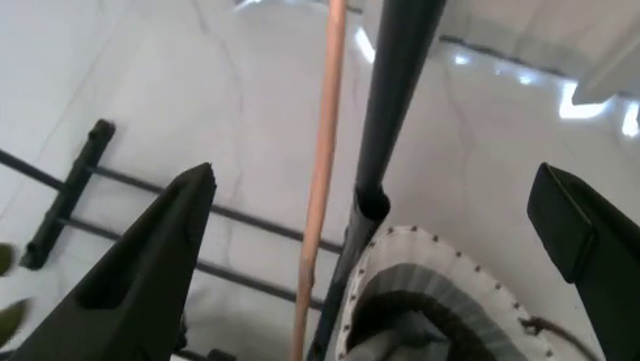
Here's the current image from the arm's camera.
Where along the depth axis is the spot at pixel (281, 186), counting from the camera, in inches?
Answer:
It's 44.0 in away.
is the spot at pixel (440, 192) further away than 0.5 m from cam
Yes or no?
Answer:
yes
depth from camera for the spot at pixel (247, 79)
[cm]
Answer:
About 121.4 cm.
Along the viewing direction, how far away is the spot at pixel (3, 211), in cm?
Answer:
It's about 111.5 cm away.
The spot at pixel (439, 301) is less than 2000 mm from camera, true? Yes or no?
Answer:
yes
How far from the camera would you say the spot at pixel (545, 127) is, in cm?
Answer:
The camera is 115.0 cm from the spot at pixel (545, 127).
